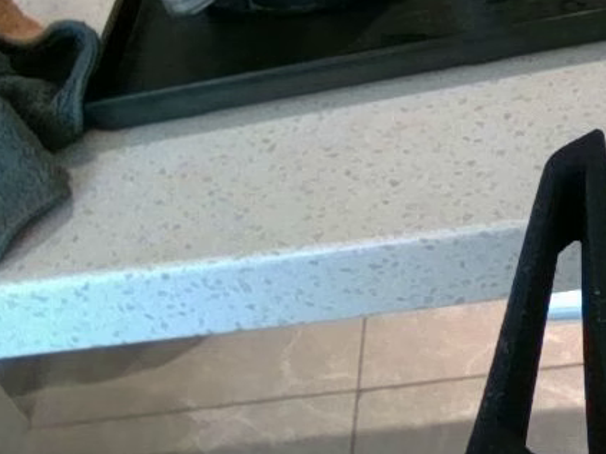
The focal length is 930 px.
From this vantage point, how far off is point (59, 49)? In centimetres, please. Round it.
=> 47
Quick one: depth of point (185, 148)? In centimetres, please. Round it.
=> 43
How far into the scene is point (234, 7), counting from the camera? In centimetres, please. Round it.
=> 49
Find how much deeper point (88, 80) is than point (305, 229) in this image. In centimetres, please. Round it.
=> 8
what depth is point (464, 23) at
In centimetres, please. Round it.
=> 43
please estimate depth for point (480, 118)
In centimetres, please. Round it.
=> 39
